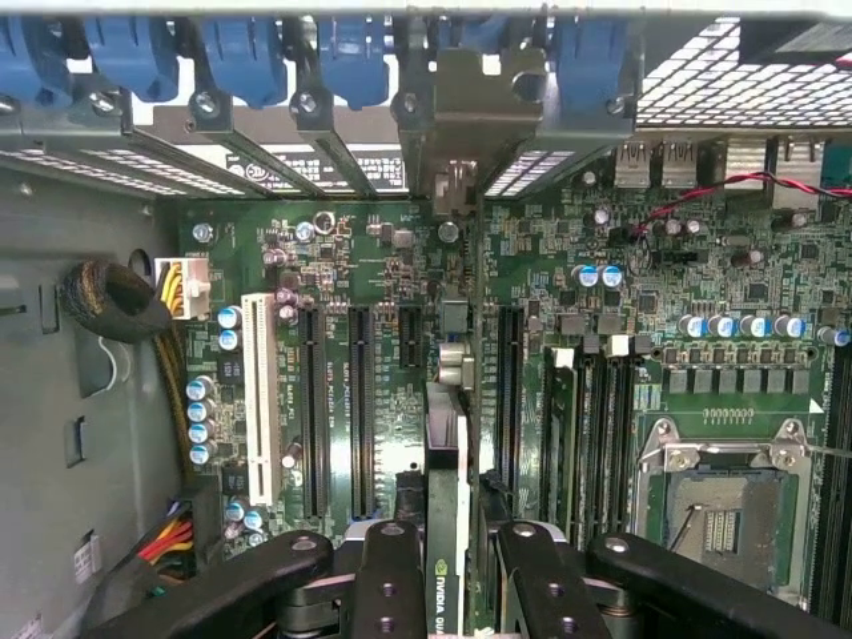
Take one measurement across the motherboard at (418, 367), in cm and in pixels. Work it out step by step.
Physical span ≈ 27.4 cm
Opposite edges: (186, 347), (830, 403)
Span in the image = √((830 - 186)² + (403 - 347)²) = 646 px
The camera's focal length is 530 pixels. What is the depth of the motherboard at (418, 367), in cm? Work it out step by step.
Depth = focal length · physical span / span in the image = 530 · 27.4 / 646 = 22.5 cm
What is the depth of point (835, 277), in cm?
21.6
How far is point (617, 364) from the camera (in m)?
0.211
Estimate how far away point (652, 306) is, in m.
0.217
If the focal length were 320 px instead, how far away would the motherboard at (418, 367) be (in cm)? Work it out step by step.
Depth = focal length · physical span / span in the image = 320 · 27.4 / 646 = 13.6 cm
